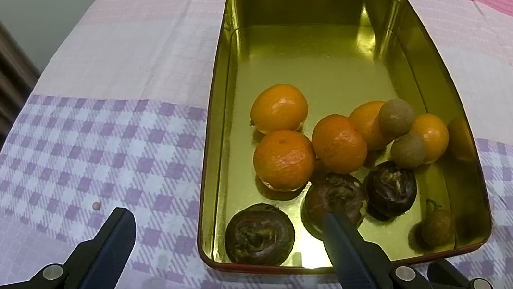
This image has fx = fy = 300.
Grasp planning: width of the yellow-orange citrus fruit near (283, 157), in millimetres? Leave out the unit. 38
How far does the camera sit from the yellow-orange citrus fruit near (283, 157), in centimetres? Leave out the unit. 17.6
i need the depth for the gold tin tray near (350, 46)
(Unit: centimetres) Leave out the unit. 25.9
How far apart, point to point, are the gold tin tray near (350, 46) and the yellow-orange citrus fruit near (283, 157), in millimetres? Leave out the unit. 153
